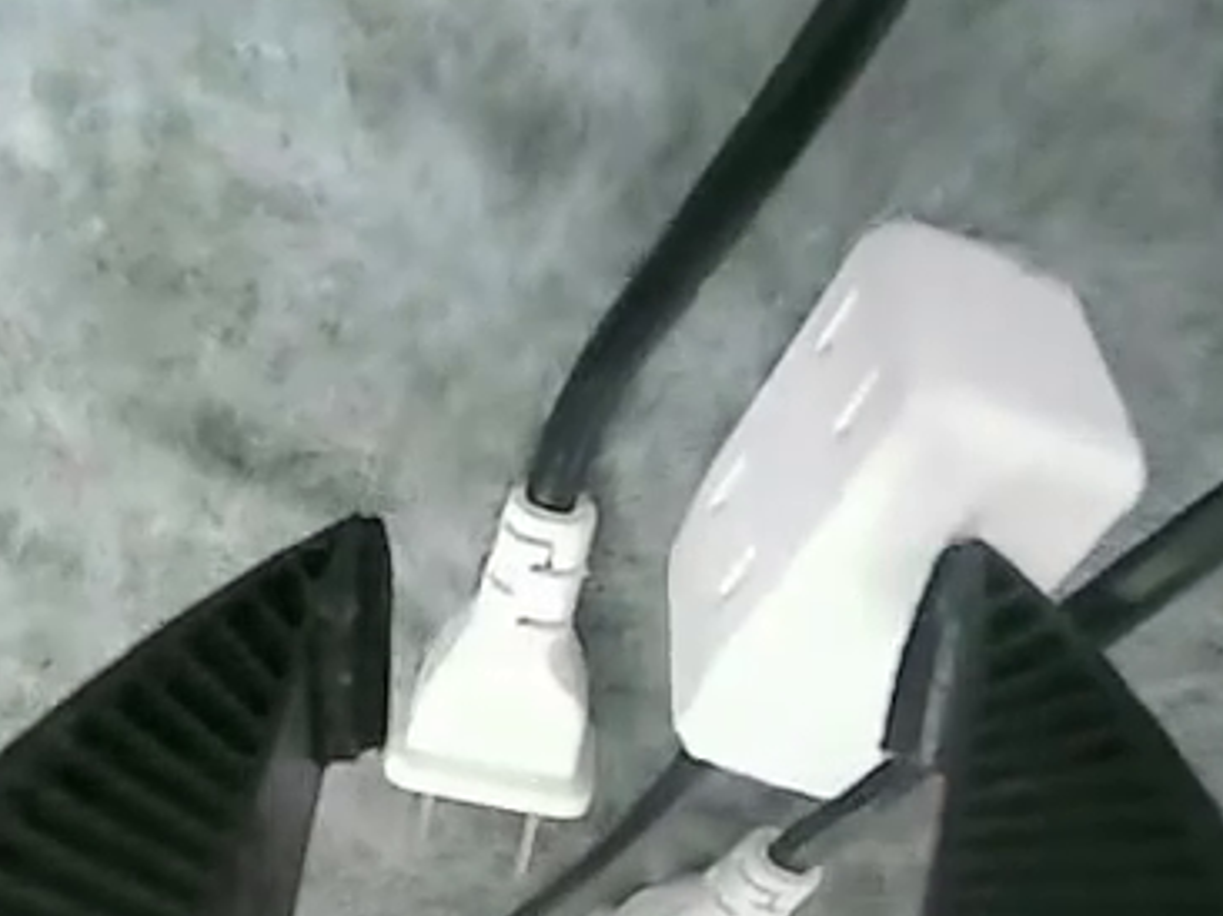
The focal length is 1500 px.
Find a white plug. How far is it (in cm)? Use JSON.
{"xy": [940, 406], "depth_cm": 11.8}
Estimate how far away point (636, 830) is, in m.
0.184
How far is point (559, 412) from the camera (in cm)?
14.8
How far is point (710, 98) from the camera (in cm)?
13.0
